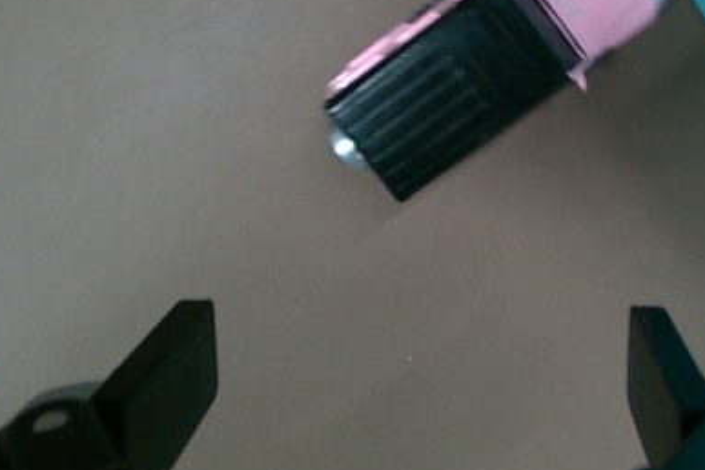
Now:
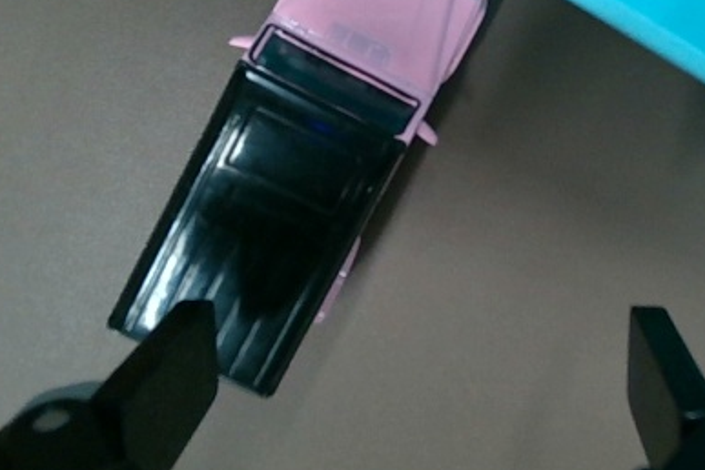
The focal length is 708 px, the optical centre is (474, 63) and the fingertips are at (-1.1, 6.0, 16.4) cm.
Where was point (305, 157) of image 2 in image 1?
[504, 57]
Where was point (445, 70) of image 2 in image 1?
[613, 43]
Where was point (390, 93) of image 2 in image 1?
[569, 41]
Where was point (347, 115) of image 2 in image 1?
[541, 42]
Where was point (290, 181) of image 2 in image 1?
[489, 68]
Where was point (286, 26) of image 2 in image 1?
out of view
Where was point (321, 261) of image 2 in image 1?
[477, 130]
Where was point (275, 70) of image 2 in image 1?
out of view
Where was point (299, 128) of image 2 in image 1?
[509, 36]
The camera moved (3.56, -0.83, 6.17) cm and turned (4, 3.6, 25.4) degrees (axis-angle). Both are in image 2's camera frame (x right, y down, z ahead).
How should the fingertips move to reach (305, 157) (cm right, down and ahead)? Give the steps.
Same point in image 1: (504, 57)
Lens distortion: small
Corrected for the turn = (504, 57) rotated by (-4, -3.6, -25.4) degrees = (466, 102)
Disparity in x = 466 - 305 = 161 px
Pixels from centre = 466 - 474 = -8 px
Depth = (focal length * move right - pixels from centre * move ahead) / disparity = (708 * 3.56 - (-8) * 6.17) / 161 = (2520.48 - (-49.36)) / 161 = 2569.84 / 161 = 16.0 cm
Right of the camera = (x - centre x) * depth / focal length = (305 - 474) * 16.0 / 708 = -3.8 cm
Down from the camera = (y - centre y) * depth / focal length = (157 - 63) * 16.0 / 708 = 2.1 cm
Offset = (right, down, depth) - fingertips = (-3.8, 2.1, 16.0) - (-1.1, 6.0, 16.4) = (-2.7, -3.9, -0.4) cm
Between the fingers? no
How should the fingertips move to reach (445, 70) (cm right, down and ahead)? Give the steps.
Same point in image 1: (613, 43)
Lens distortion: small
Corrected for the turn = (613, 43) rotated by (-4, -3.6, -25.4) degrees = (557, 43)
Disparity in x = 557 - 445 = 112 px
Pixels from centre = 557 - 474 = 83 px
Depth = (focal length * move right - pixels from centre * move ahead) / disparity = (708 * 3.56 - 83 * 6.17) / 112 = (2520.48 - 512.11) / 112 = 2008.37 / 112 = 17.9 cm
Right of the camera = (x - centre x) * depth / focal length = (445 - 474) * 17.9 / 708 = -0.7 cm
Down from the camera = (y - centre y) * depth / focal length = (70 - 63) * 17.9 / 708 = 0.2 cm
Offset = (right, down, depth) - fingertips = (-0.7, 0.2, 17.9) - (-1.1, 6.0, 16.4) = (0.4, -5.8, 1.5) cm
Between the fingers? no
